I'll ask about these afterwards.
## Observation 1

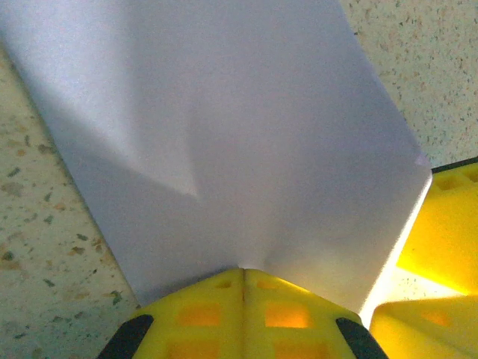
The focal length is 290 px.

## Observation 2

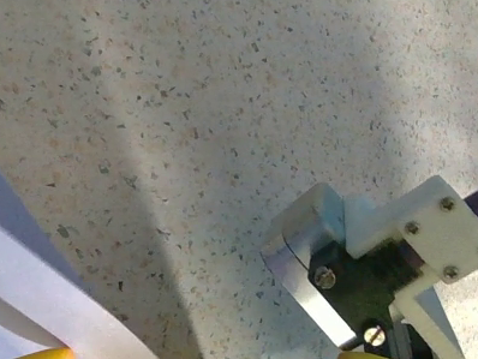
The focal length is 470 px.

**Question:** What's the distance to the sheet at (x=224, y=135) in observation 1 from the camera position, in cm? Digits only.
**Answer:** 8.4

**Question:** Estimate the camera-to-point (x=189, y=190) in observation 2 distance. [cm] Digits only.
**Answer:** 18.9

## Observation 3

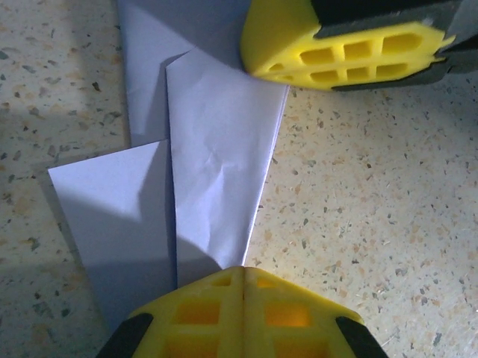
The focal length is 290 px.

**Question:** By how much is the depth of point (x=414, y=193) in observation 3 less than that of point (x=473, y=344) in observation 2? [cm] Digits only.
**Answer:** 23.4

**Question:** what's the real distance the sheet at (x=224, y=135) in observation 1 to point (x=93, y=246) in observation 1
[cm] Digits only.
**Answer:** 4.5

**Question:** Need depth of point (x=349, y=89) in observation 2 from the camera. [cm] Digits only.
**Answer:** 27.1

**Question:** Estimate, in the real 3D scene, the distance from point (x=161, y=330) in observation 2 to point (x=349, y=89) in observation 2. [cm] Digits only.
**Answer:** 17.1

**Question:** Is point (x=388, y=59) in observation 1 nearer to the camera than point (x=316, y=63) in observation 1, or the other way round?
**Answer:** point (x=316, y=63) in observation 1

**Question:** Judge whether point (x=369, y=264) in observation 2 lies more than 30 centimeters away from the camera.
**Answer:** No.

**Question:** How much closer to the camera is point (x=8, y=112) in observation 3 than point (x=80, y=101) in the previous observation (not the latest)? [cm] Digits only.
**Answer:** 7.3

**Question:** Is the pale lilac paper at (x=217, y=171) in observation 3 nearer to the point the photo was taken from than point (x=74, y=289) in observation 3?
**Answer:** No.

